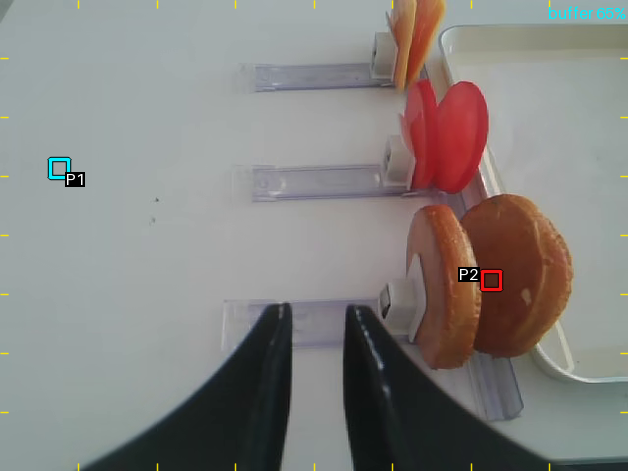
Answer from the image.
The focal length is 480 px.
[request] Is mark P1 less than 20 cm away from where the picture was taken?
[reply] no
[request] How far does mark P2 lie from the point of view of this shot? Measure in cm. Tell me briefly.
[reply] The distance between the lens and mark P2 is 28.6 cm.
